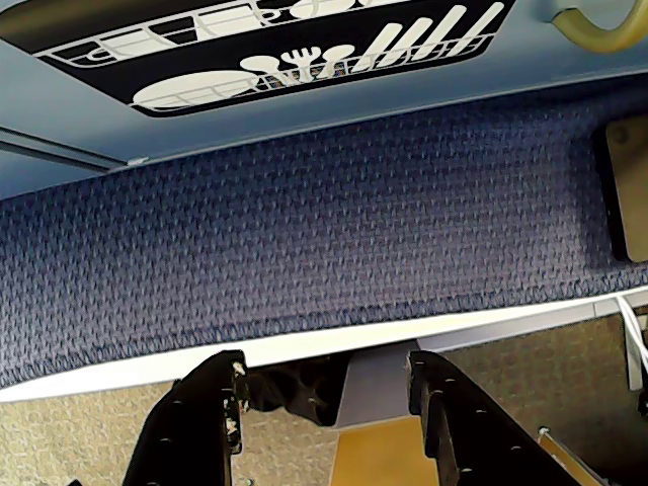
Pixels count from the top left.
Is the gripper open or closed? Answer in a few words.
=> The gripper is open.
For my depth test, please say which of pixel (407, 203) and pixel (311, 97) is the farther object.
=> pixel (407, 203)
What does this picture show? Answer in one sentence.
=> A robot gripper's dark fingers point toward a dark blue woven surface with a pale edge, with a black panel printed with white dishes and cutlery behind it and a tan textured floor below.
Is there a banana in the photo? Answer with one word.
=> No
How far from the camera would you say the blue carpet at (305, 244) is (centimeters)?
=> approx. 33.1 centimeters
